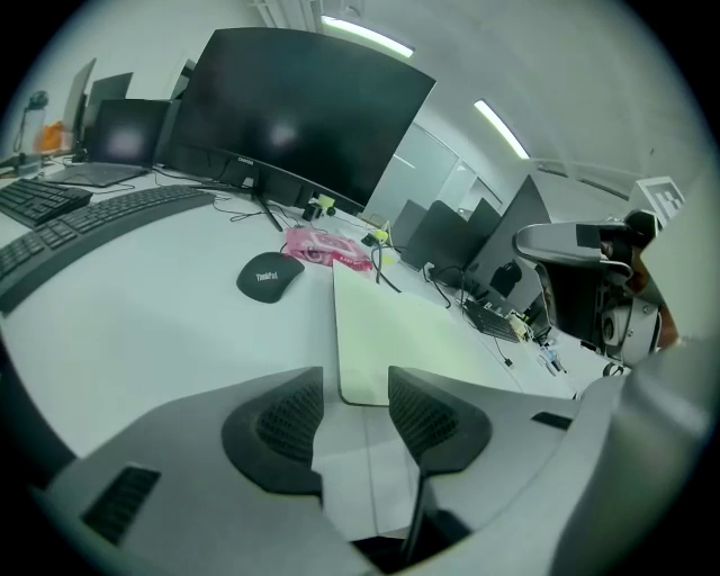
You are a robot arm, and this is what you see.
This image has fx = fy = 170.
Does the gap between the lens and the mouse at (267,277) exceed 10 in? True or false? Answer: false
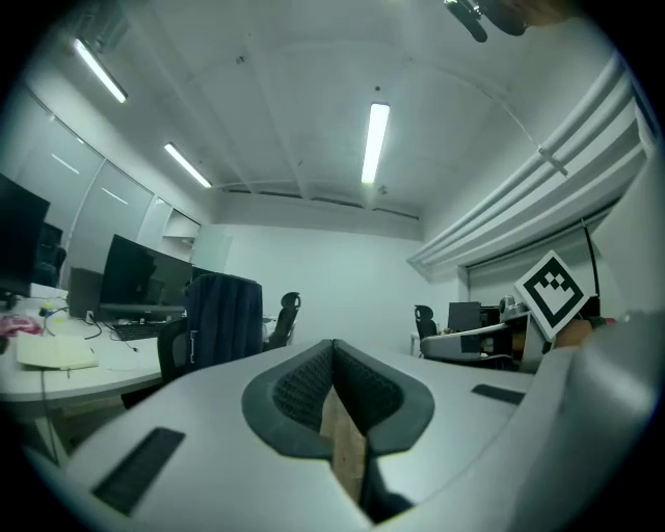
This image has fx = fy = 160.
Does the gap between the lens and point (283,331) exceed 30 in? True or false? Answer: true
